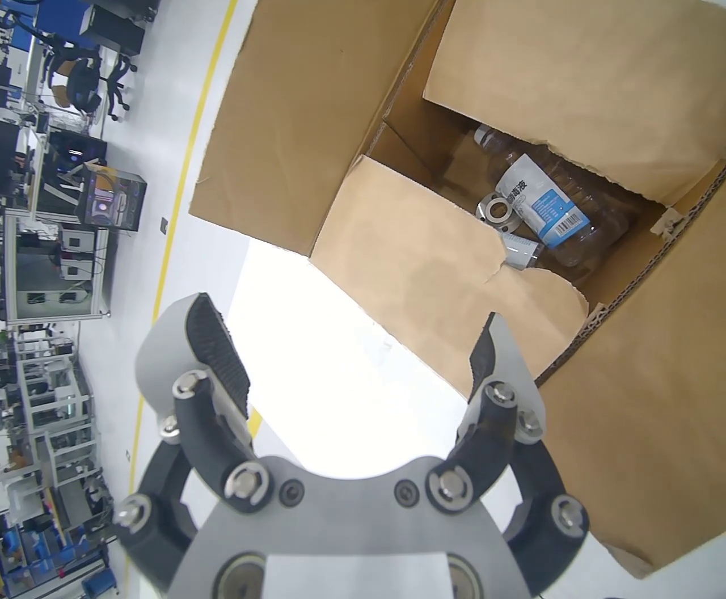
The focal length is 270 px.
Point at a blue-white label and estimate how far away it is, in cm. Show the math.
Pixel: (533, 194)
Opposite edges: (509, 169), (571, 236)
Apparent size = √((571 − 509)² + (236 − 169)²) = 91 px
Actual size ≈ 9.2 cm
Depth = focal length × actual size ÷ apparent size = 270 × 9.2 ÷ 91 = 27.3 cm
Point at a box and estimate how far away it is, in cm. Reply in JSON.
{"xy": [361, 69], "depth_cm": 22.9}
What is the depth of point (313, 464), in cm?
53.4
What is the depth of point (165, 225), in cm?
206.8
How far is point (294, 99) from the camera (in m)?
0.224
